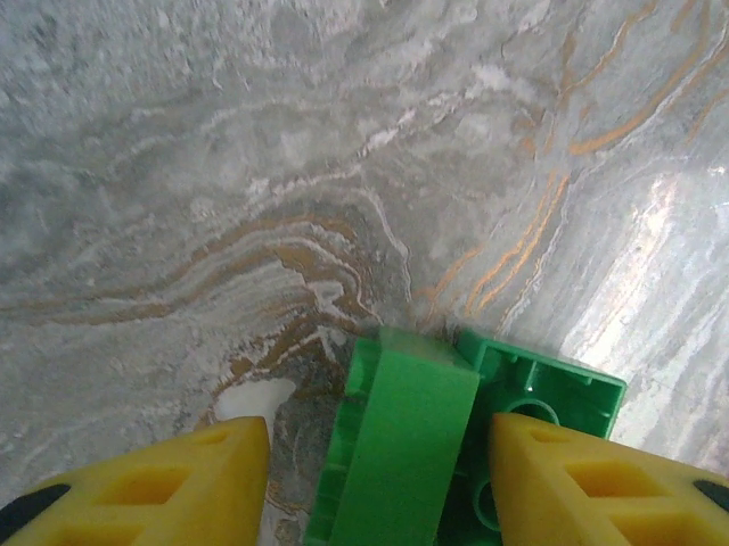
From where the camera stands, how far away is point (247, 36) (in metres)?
0.112

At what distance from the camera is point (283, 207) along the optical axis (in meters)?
0.113

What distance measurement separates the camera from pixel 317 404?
11.5 cm

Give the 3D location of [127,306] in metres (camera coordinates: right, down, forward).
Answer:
(-0.062, 0.008, 0.114)

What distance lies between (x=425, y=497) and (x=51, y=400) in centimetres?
9.9

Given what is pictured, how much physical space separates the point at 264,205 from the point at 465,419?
2.75 inches

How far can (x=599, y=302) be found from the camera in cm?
11.4

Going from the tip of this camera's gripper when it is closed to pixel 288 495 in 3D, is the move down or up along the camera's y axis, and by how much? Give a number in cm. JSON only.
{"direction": "down", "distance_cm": 2.3}

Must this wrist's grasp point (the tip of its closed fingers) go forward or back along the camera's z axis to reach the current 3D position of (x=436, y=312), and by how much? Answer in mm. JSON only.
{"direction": "forward", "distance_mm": 21}

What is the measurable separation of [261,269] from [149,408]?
0.153 ft

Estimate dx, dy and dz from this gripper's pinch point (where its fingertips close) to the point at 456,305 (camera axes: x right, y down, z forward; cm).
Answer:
(2.1, -2.7, 2.1)

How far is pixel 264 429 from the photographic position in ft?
0.303

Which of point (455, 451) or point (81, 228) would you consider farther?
point (81, 228)

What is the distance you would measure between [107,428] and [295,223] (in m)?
0.072

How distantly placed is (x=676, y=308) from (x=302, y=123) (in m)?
0.107

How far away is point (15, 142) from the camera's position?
0.113 metres

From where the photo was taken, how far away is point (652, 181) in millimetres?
113

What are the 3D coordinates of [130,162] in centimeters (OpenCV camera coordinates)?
(-6.1, -2.8, 11.3)

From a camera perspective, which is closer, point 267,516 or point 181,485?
point 181,485

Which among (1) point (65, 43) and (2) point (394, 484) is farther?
(1) point (65, 43)

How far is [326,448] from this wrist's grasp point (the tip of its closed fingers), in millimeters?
27

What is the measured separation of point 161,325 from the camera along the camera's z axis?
11.4 centimetres

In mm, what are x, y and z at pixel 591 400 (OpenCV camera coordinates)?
(46, 26, 92)

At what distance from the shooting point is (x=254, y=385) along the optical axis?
115mm

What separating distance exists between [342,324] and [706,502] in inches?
3.07
